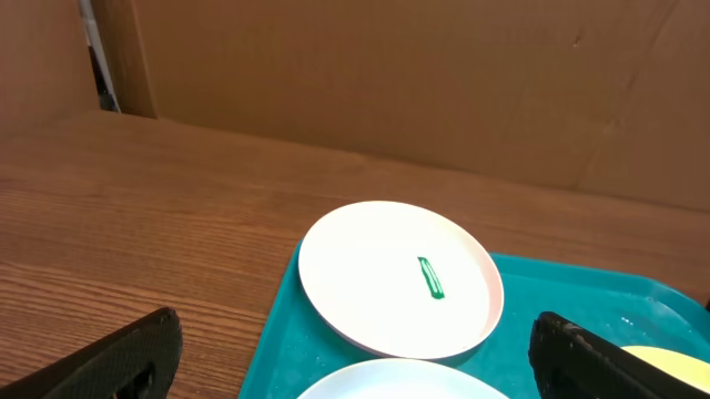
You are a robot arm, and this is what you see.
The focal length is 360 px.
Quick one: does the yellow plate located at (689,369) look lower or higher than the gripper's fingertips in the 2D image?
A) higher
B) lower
B) lower
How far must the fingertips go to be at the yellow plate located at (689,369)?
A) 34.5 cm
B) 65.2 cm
A) 34.5 cm
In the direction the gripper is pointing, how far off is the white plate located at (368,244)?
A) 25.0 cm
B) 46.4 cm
A) 25.0 cm
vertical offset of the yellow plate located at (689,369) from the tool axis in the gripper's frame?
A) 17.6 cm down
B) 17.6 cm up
A) 17.6 cm down
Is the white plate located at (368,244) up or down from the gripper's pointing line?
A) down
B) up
A) down
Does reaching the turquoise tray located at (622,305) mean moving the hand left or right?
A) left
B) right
B) right
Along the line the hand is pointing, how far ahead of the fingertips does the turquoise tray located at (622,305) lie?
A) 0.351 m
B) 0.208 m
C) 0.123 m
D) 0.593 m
B) 0.208 m
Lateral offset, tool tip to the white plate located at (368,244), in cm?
1.2 cm to the right
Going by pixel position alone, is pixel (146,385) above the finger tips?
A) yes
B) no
B) no
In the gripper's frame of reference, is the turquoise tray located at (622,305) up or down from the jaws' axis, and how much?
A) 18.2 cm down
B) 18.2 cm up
A) 18.2 cm down
